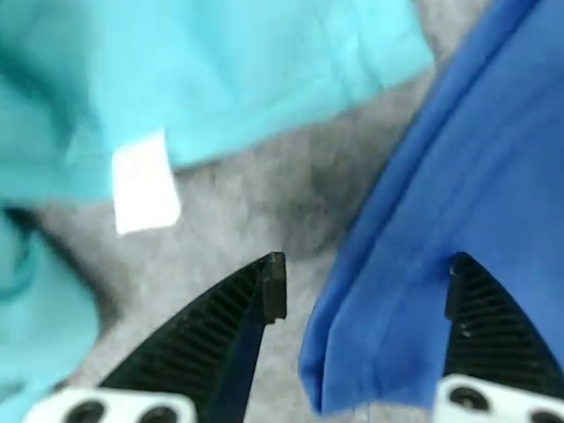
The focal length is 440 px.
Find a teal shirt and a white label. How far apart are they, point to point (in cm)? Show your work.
Teal shirt: pixel (196, 42), depth ≈ 9.2 cm
White label: pixel (145, 190), depth ≈ 9.8 cm
Offset in the image plane ≈ 3.3 cm
Depth offset = 9.8 − 9.2 = 0.6 cm
Total distance = √(offset in the image plane² + depth offset²) = √(3.3² + 0.6²) = 3.4 cm
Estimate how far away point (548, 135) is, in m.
0.102
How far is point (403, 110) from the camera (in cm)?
10.2
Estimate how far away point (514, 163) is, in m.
0.106
